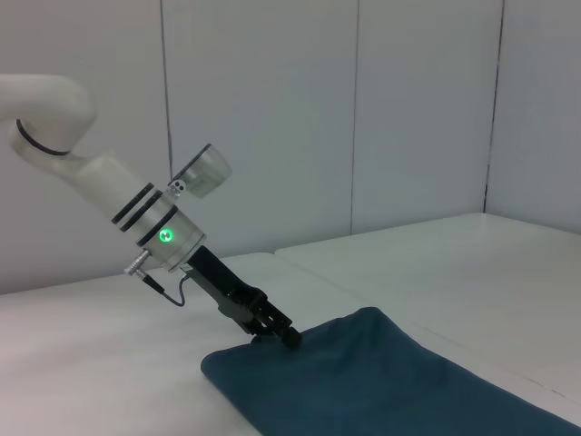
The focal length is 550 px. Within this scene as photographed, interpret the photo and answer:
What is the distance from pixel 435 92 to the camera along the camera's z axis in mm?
1154

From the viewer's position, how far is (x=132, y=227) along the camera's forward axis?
56.2cm

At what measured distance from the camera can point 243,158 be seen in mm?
987

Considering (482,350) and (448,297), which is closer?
(482,350)

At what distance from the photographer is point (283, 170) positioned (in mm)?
1033

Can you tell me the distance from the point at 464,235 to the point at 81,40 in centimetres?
80.3

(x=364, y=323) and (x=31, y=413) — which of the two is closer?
(x=31, y=413)

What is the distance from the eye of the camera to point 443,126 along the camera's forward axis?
1193 millimetres

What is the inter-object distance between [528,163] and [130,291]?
862mm

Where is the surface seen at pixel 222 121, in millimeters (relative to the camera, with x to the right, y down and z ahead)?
(-126, -170, 949)

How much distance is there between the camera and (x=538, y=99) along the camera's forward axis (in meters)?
1.14

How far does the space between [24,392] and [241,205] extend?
1.716 ft

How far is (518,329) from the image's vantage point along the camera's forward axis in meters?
0.71

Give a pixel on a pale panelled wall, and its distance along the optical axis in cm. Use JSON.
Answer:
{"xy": [363, 119], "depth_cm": 108.8}

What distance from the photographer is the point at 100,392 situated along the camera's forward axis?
0.56 metres

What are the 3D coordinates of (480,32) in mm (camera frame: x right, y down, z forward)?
(388, -394, 1167)

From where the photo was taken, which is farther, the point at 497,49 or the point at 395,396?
the point at 497,49

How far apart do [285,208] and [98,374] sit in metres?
0.54
